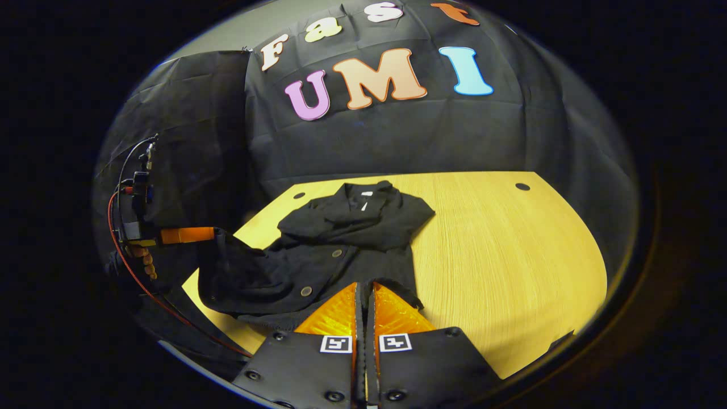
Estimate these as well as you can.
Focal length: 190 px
**Question:** The point at 395,141 is how far from the camera?
**Answer:** 29.7 in

**Question:** What depth would a depth sensor at the camera report for the point at 262,94?
**Answer:** 30.0 in

**Question:** Depth-wise, the point at 286,174 or the point at 437,311: which comes first?
**Answer:** The point at 437,311

**Question:** What's the range from the camera to the point at 331,181?
**Answer:** 33.4 in

**Question:** Compute the depth difference, the point at 262,207 minus the point at 321,253.
**Answer:** 33.8 in

